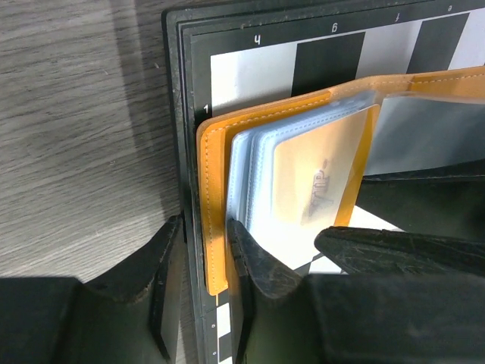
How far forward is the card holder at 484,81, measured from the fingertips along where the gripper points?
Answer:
2.0in forward.
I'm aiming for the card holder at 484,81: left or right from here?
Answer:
Right, no doubt.
